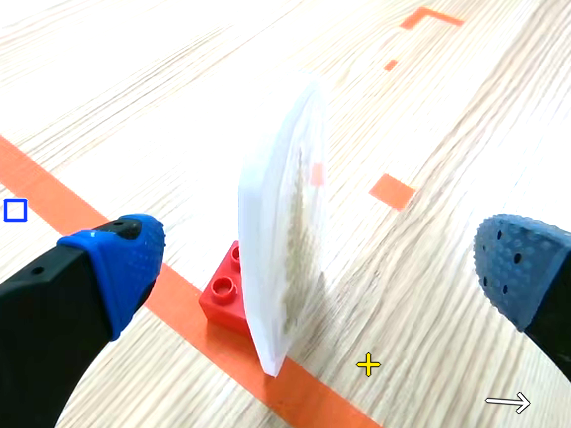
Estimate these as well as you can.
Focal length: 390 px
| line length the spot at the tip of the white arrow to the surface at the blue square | 0.249 meters |
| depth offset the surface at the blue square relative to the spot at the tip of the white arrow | 0.049 meters |
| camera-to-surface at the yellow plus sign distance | 0.156 meters |
